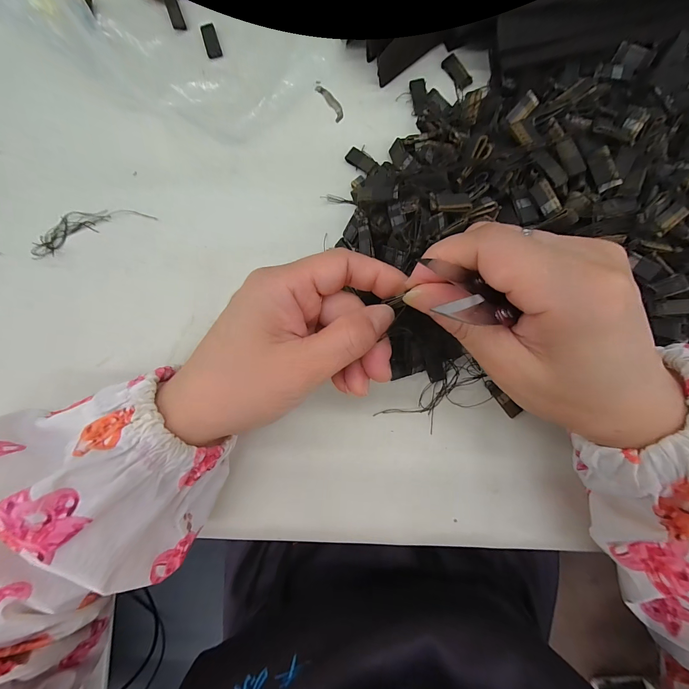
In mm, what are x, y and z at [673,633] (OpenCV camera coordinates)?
(164, 144, 151)

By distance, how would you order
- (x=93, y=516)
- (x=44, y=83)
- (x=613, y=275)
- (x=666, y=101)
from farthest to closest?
(x=44, y=83)
(x=666, y=101)
(x=93, y=516)
(x=613, y=275)

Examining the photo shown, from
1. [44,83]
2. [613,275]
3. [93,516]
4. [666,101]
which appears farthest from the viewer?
[44,83]

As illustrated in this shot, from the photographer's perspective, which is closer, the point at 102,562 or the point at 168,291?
the point at 102,562

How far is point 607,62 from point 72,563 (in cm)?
38.9

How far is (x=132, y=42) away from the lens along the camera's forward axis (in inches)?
8.77

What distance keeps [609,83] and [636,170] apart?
0.280ft

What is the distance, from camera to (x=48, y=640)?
0.505ft

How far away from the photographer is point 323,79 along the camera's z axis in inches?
8.44

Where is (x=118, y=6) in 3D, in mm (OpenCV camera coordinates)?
(-167, -251, 225)

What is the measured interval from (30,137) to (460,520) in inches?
15.64

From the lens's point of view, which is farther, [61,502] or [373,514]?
[373,514]

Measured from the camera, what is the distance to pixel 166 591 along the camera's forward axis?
3.016 feet

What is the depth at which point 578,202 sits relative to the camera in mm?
167

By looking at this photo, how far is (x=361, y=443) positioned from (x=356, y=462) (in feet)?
0.04

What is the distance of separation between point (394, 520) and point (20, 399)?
0.814 feet

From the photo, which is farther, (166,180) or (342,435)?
(166,180)

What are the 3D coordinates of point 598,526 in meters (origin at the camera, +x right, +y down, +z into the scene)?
(0.127, 0.091, 0.152)

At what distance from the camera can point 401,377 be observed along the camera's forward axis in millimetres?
191

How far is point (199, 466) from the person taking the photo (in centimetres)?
14.0

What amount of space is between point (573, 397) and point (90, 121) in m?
0.34

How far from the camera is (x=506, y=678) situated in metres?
0.14

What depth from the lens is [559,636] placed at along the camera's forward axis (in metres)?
0.35
